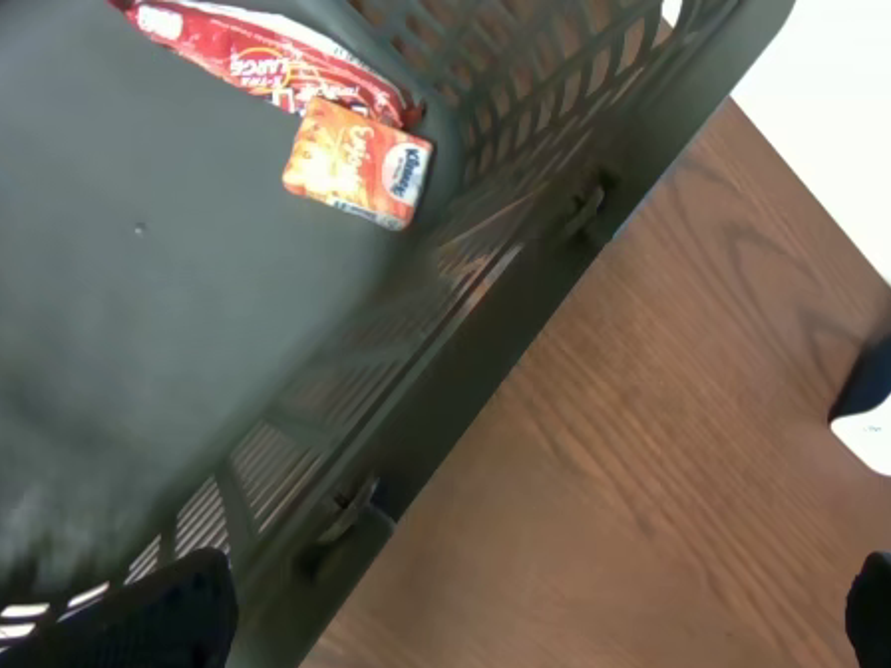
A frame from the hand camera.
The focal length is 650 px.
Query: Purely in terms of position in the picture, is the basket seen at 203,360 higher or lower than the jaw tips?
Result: higher
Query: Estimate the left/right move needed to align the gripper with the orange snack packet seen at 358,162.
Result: 10.1 cm left
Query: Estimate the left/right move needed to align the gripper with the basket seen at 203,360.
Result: 18.5 cm left
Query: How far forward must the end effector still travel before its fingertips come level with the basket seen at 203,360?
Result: 24.7 cm
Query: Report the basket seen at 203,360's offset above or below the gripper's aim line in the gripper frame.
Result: 8.5 cm down
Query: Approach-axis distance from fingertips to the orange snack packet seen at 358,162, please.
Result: 30.5 cm
